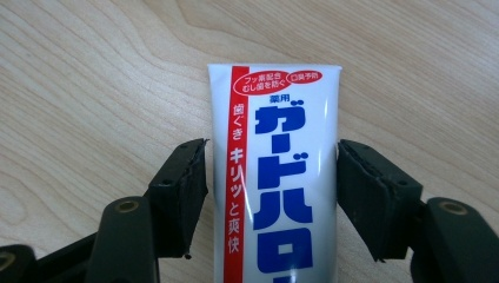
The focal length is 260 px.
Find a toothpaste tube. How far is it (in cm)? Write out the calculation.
Position in the image: (277, 177)
Edge pixels: (214, 173), (334, 173)
Span in pixels = 334 − 214 = 120 px
Physical span ≈ 4.2 cm
Distance from the camera = focal length × physical span / span in pixels = 260 × 4.2 / 120 = 9.1 cm
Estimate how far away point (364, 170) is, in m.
0.08
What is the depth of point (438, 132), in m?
0.12
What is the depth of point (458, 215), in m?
0.06
